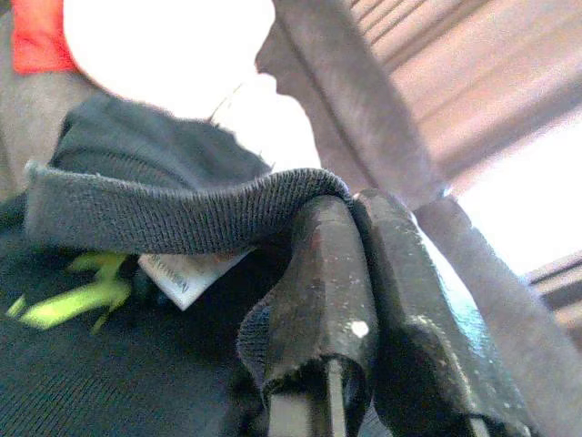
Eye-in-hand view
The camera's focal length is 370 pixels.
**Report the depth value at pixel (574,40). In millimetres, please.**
865 millimetres

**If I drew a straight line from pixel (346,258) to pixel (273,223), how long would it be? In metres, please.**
0.037 metres

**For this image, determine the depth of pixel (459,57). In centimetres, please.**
95.5 centimetres

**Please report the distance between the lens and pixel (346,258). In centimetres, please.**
6.3 centimetres

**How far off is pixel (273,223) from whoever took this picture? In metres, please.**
0.097 metres

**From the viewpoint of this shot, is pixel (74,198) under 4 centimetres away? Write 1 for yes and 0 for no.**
0

